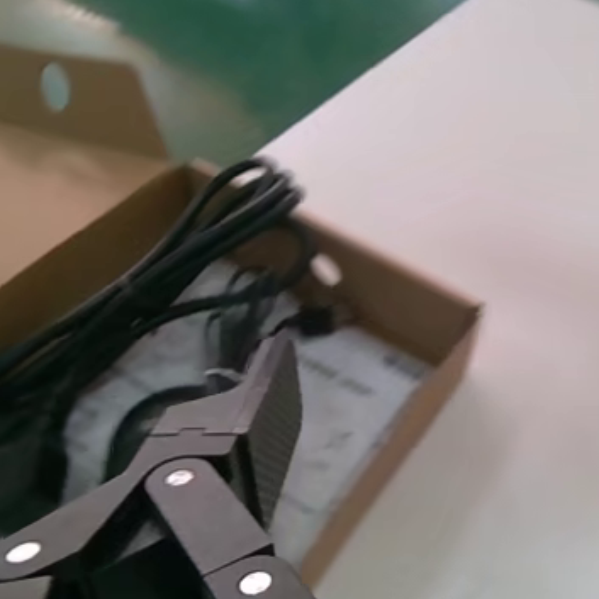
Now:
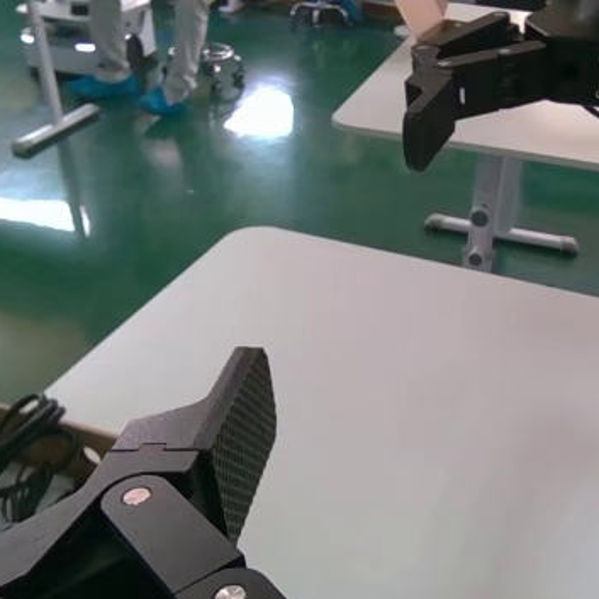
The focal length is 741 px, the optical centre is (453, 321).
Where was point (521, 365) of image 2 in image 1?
out of view
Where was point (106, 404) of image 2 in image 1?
[335, 193]
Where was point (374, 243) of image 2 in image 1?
hidden
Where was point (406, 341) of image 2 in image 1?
out of view
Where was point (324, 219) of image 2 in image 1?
hidden
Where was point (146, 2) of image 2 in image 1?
out of view
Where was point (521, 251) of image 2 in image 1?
out of view
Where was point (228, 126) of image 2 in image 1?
out of view
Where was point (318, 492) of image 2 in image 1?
out of view
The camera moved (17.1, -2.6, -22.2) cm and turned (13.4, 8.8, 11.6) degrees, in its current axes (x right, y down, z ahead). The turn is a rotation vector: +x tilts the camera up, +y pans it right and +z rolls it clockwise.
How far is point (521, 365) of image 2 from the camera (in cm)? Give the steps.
In image 1: out of view, so can't triangulate
Depth by eye ≈ 77.8 cm
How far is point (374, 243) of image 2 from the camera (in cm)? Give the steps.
In image 1: hidden, so can't triangulate
Depth by eye ≈ 244.9 cm
